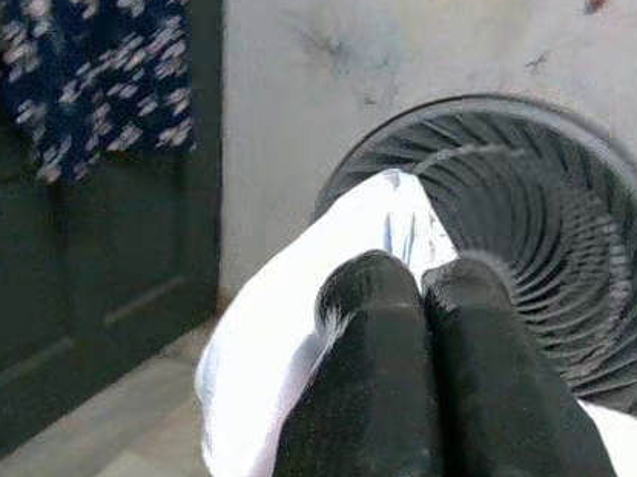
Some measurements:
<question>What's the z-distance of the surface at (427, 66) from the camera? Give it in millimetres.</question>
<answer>Looks like 1184 mm.</answer>
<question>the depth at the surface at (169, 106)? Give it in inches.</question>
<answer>About 45.3 in.</answer>
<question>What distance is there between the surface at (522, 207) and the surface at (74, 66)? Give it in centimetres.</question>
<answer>It's about 75.6 cm.</answer>
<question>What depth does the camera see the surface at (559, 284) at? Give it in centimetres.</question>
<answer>42.9 cm from the camera.</answer>
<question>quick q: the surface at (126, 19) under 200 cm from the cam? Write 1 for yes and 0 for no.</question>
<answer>1</answer>
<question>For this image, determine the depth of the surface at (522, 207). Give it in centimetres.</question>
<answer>Somewhere near 42.9 cm.</answer>
